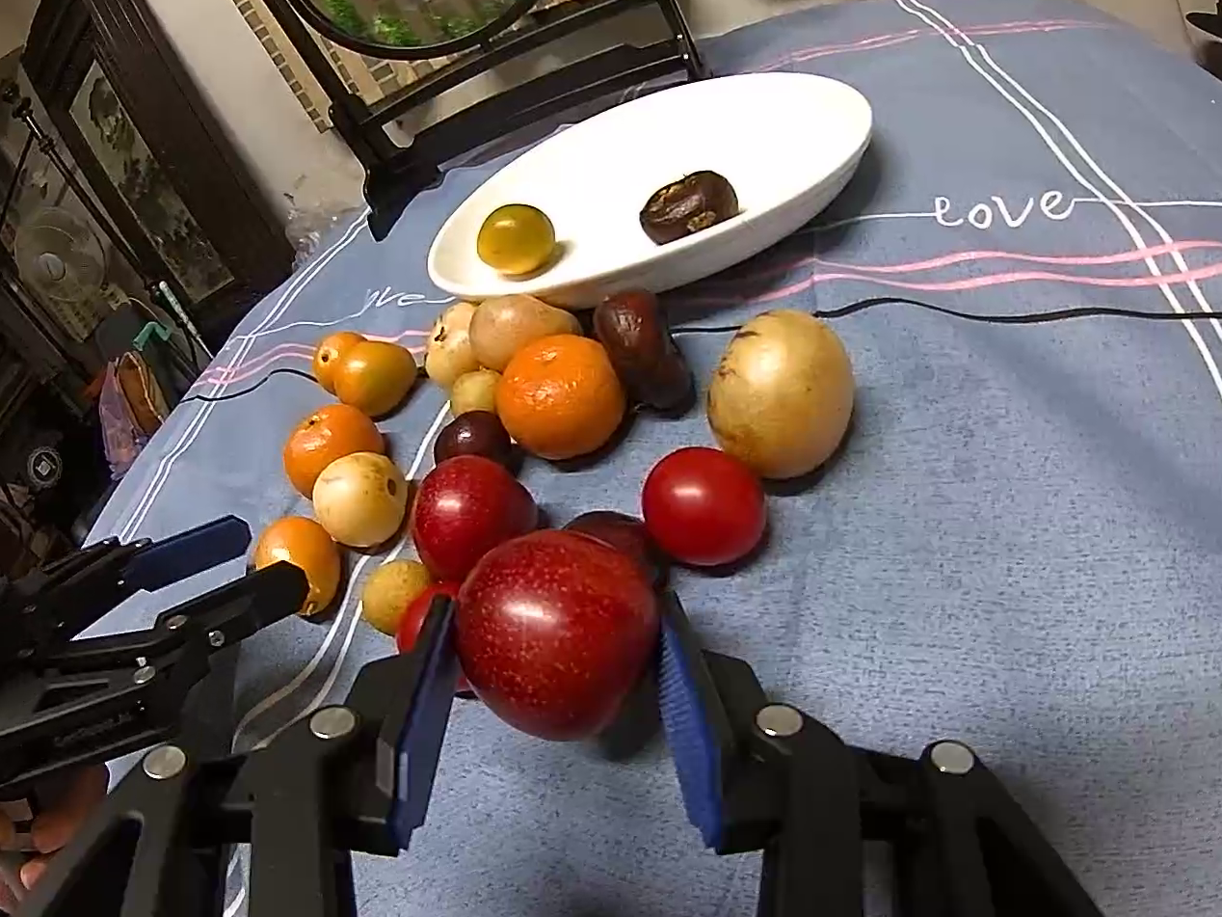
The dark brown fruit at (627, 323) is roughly 0.8 in across.
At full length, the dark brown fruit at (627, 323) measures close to 1.7 in.
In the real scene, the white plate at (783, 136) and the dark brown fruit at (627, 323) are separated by 8.0 in, point to point.
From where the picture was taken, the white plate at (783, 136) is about 11.2 in away.
